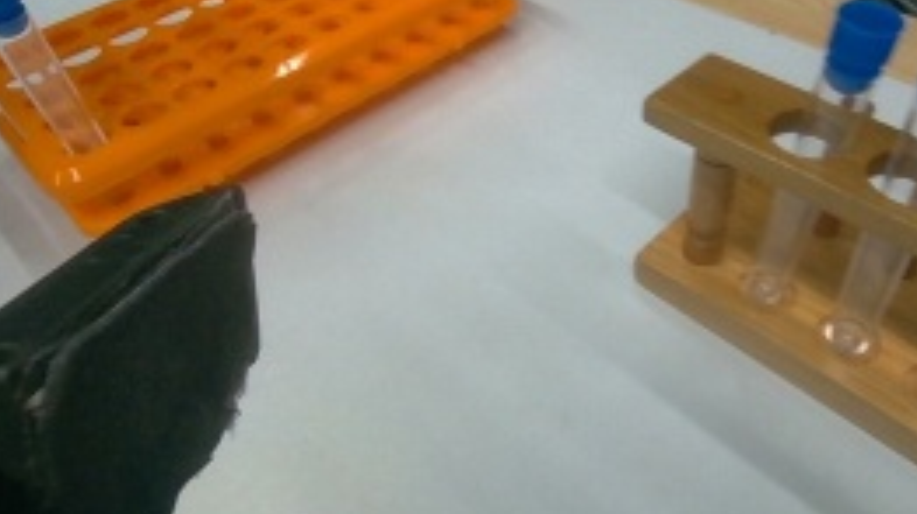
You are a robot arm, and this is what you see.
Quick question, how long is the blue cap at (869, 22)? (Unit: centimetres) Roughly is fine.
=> Looks like 2 centimetres.
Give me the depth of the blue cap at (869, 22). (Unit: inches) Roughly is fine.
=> I'd say 7 inches.
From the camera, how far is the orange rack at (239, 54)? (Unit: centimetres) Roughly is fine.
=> Its depth is about 33 centimetres.
